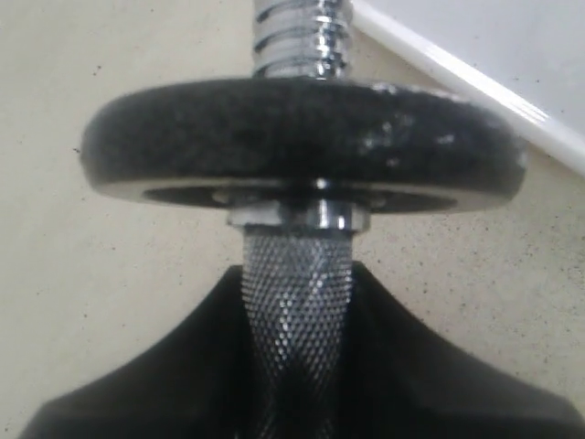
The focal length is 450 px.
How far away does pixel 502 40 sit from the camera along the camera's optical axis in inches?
8.20

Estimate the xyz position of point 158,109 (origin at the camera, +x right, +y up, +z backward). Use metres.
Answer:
(-0.019, 0.013, -0.064)

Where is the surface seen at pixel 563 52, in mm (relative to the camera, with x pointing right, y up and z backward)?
(118, 63, -196)

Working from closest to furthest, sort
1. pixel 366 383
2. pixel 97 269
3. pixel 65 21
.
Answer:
pixel 366 383 < pixel 97 269 < pixel 65 21

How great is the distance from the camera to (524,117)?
0.617 feet

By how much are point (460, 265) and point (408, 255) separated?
1.9 cm

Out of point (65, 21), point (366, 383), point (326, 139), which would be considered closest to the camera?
point (326, 139)

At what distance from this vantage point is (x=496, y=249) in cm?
16.8

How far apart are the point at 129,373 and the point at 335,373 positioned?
0.139ft

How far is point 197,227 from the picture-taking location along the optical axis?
209 mm

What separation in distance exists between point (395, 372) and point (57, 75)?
0.287 meters

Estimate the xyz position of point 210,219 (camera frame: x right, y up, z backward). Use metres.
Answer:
(-0.037, -0.009, -0.208)

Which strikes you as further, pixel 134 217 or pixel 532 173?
pixel 134 217

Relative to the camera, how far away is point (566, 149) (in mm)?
173

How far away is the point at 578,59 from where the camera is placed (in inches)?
7.60

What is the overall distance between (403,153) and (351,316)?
0.047m

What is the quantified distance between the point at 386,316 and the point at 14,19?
0.347 metres

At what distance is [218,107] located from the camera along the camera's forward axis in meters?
0.060

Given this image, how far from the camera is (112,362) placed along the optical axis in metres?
0.193

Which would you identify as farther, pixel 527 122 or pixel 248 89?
pixel 527 122

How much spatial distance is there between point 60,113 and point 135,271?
0.120 metres

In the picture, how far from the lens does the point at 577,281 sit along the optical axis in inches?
6.19

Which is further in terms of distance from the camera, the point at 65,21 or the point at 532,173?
the point at 65,21
